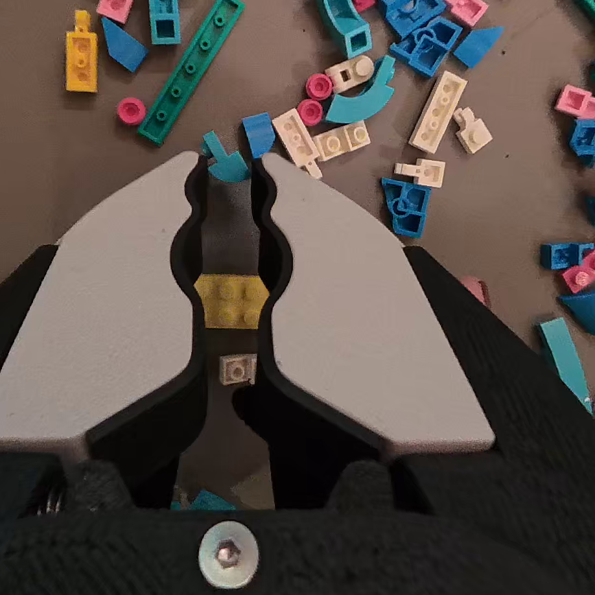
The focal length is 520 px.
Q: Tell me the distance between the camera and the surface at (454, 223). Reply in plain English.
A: Measured from the camera, the surface at (454, 223) is 17.3 cm away.
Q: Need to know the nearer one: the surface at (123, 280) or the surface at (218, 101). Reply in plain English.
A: For the surface at (123, 280) versus the surface at (218, 101), closer to the camera is the surface at (123, 280).
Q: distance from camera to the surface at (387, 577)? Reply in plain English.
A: The camera is separated from the surface at (387, 577) by 5.6 cm.
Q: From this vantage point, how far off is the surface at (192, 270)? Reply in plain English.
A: The depth at the surface at (192, 270) is 10.4 cm.
